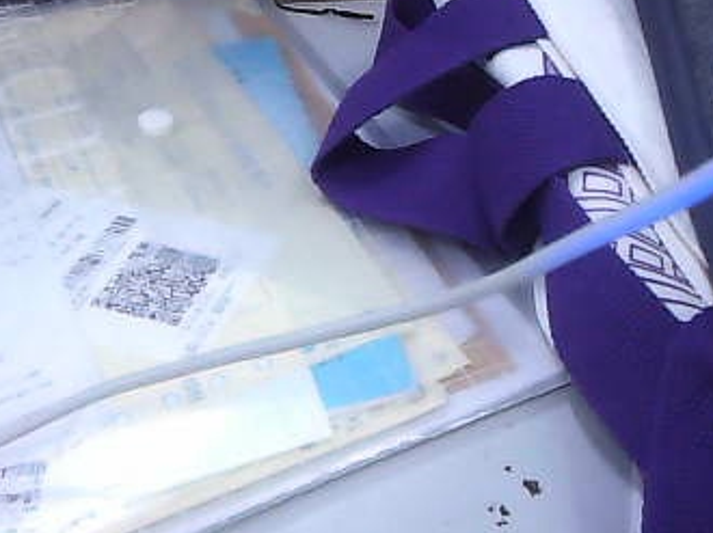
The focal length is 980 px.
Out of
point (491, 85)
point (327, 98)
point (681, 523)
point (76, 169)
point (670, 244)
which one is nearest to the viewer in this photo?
point (681, 523)

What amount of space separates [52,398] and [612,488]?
14.5 centimetres

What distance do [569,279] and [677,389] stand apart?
42mm

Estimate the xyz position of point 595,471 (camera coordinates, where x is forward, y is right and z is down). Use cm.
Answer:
(24.9, 6.0, 5.2)

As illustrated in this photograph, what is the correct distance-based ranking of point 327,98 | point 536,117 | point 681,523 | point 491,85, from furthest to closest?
point 327,98 > point 491,85 > point 536,117 > point 681,523

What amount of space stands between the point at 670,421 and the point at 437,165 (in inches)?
4.29

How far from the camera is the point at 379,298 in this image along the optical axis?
0.934 ft

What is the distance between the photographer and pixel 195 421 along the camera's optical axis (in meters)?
0.256

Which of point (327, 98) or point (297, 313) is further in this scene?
point (327, 98)

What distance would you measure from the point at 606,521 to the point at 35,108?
24.9 centimetres

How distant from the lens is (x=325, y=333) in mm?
275

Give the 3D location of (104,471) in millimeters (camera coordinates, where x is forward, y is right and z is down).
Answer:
(247, -61, 50)

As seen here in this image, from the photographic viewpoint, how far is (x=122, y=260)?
30.0 cm

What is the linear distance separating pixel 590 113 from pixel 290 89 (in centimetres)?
13.7

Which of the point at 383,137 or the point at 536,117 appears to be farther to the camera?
the point at 383,137

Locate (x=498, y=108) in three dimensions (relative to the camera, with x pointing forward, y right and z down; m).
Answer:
(0.279, 0.041, -0.046)

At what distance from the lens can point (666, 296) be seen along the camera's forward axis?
24.0cm

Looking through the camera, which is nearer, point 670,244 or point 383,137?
point 670,244

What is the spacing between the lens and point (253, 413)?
25.7 cm

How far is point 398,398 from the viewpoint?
261 millimetres

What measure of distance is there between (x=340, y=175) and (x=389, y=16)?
8.3 centimetres

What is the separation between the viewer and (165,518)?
24.0cm

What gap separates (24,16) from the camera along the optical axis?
424 millimetres
